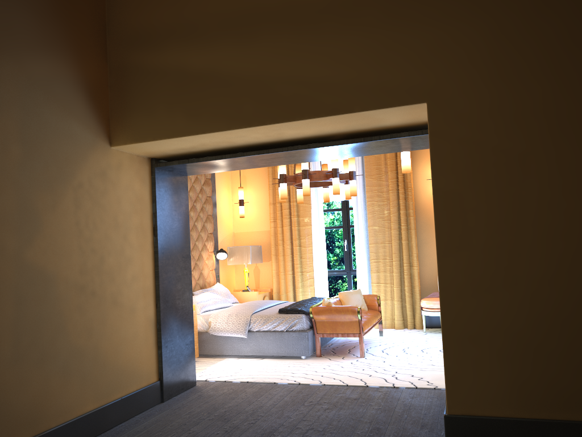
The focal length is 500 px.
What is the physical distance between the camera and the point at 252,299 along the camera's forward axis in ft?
26.5

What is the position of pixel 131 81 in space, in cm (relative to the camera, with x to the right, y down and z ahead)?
(-128, -118, 404)

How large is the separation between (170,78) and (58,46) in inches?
31.8

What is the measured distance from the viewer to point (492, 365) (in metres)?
3.12

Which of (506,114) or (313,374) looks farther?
(313,374)

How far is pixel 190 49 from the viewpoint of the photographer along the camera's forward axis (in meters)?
3.88

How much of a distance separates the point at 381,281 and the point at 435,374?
3117 mm

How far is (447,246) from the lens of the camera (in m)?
3.23

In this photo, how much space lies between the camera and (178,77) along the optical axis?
3904 mm

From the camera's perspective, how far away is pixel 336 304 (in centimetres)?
690

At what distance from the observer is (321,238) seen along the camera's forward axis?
8366mm

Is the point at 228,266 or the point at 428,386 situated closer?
the point at 428,386

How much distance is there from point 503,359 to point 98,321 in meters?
2.86

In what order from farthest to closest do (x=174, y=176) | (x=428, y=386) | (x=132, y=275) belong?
1. (x=174, y=176)
2. (x=428, y=386)
3. (x=132, y=275)

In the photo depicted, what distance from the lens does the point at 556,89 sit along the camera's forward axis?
305 cm

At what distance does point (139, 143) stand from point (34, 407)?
2.03m

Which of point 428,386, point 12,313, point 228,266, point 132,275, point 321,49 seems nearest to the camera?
point 12,313

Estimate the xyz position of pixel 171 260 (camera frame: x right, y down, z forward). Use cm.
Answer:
(-113, 29, 475)

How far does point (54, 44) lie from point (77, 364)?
89.6 inches

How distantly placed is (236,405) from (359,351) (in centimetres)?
238

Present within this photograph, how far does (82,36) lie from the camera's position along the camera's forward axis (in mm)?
3856

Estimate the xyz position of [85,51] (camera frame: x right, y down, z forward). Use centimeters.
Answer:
(-158, -136, 388)

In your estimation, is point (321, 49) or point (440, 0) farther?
point (321, 49)
